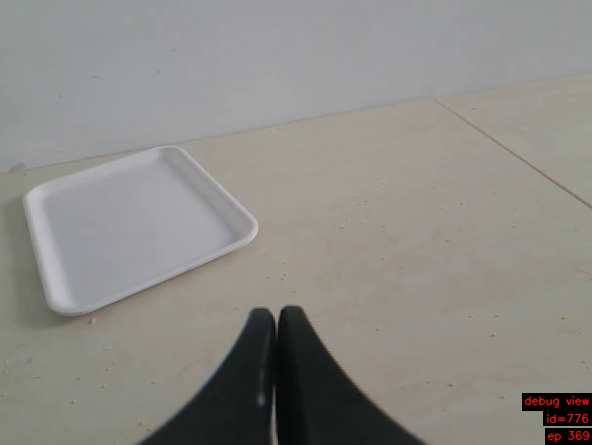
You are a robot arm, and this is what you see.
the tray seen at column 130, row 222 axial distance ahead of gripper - 14.8 inches
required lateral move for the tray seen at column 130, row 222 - left
